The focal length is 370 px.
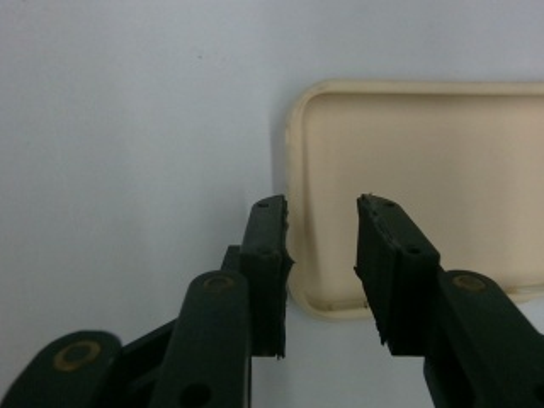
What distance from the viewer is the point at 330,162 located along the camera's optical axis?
129 millimetres

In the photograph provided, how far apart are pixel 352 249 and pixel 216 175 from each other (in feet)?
0.181

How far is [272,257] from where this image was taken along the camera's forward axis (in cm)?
7.3

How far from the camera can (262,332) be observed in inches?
2.82

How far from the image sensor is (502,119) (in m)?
0.134

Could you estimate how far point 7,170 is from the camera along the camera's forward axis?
118 millimetres

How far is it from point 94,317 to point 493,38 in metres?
0.172

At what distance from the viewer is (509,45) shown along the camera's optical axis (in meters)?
0.131

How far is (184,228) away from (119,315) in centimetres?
3.7

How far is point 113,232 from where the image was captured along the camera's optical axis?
12.4 cm

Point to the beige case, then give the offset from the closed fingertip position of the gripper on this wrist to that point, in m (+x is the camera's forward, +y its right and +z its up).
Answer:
(458,170), offset (0.023, 0.055, 0.019)

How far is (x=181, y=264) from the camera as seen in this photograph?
128 millimetres

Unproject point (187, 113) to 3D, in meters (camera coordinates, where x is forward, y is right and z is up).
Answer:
(0.122, -0.027, 0.030)

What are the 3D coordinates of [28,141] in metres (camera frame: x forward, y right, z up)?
(0.118, -0.075, 0.019)
